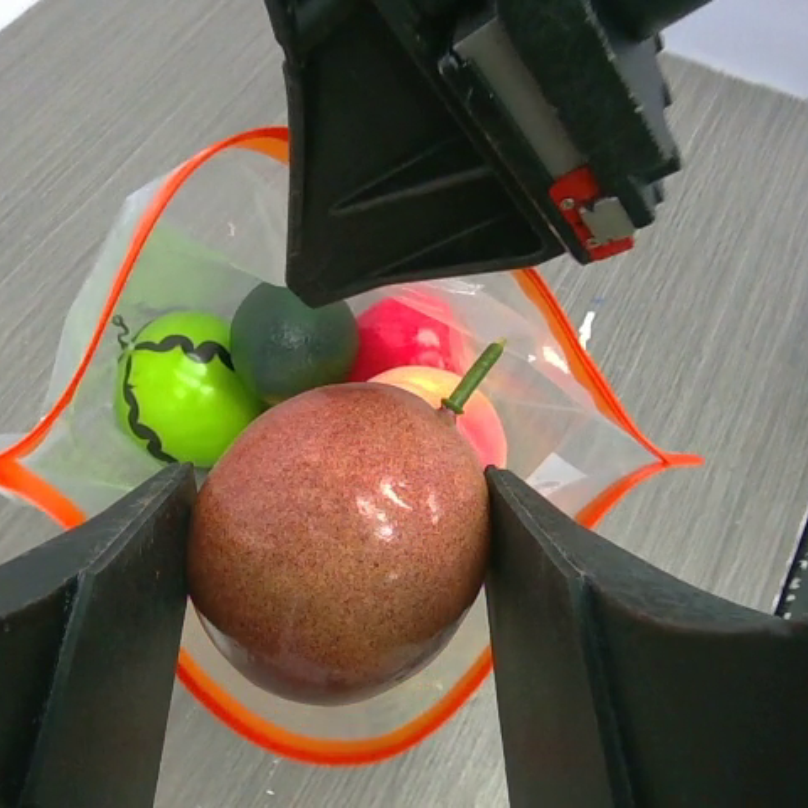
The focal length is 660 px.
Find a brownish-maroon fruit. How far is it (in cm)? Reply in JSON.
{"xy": [339, 546], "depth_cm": 11.4}
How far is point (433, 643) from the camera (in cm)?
12.1
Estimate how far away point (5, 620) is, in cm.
6.4
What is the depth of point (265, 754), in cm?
31.6
